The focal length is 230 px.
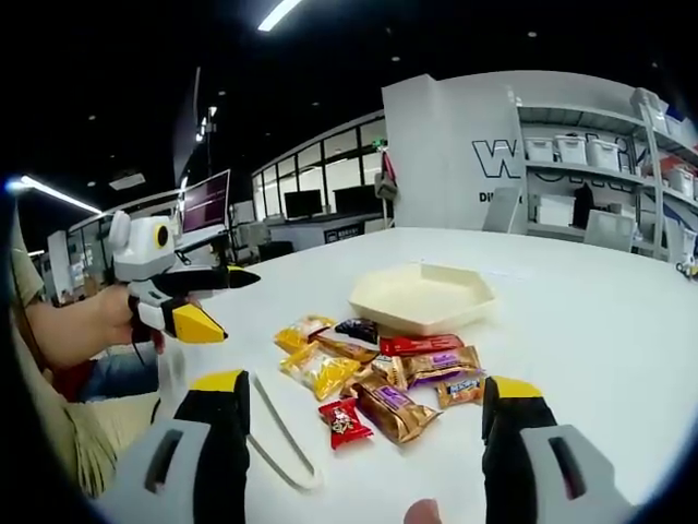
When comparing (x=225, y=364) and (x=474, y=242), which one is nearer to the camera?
(x=225, y=364)

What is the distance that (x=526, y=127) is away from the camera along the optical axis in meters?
1.603

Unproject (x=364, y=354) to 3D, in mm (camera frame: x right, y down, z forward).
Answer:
(3, 81, 222)

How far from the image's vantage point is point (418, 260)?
575mm

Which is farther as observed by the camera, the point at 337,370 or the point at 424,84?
the point at 424,84

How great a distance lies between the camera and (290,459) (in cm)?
11.8

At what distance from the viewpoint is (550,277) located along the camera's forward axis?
363 mm

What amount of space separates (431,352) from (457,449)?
0.354 ft

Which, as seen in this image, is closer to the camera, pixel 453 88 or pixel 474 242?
pixel 474 242

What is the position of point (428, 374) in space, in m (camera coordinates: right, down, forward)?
(0.056, 0.086, 0.178)

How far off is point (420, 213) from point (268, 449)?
9.248 ft

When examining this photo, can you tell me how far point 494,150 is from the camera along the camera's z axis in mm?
2021

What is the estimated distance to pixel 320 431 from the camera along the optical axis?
0.144m

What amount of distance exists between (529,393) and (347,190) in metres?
3.769

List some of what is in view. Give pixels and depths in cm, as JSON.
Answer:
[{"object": "hexagonal container", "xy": [423, 297], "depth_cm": 35.4}]

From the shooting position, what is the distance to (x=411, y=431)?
129 mm

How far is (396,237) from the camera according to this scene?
3.049 feet

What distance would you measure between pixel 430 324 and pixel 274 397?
0.171 meters
